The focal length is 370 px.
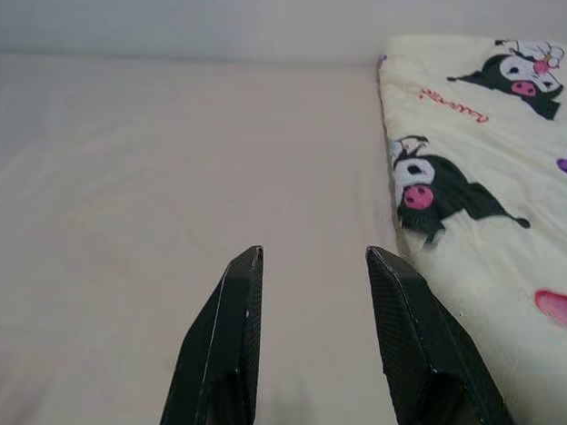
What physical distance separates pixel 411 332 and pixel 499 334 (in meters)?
0.366

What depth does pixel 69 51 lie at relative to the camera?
933mm

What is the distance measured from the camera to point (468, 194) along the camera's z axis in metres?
0.506

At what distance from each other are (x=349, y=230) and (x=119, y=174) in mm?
386

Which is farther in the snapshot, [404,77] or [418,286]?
[404,77]

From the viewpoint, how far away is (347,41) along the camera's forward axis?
0.864 metres

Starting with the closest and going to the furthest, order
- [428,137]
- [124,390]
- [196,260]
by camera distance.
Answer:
[124,390] < [196,260] < [428,137]

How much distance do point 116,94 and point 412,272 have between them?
2.834ft

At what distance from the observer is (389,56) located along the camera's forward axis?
2.694ft

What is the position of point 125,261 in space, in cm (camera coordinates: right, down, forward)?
(-20.8, 6.6, 49.1)

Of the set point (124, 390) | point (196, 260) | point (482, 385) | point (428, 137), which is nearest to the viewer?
point (482, 385)

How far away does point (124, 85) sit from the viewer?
0.828m

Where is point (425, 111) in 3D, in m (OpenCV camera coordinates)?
(0.256, -0.182, 0.663)

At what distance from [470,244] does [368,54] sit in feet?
1.981

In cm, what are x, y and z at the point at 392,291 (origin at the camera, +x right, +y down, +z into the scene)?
(2.6, 1.9, 8.8)

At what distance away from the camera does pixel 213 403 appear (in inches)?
2.55

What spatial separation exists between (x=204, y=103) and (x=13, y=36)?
0.579 metres

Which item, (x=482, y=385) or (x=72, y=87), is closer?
(x=482, y=385)

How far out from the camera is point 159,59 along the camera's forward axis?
2.959 ft

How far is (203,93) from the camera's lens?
0.809 metres

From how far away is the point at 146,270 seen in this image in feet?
1.580

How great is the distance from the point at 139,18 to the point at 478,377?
1016mm

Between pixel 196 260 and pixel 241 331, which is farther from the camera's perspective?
pixel 196 260
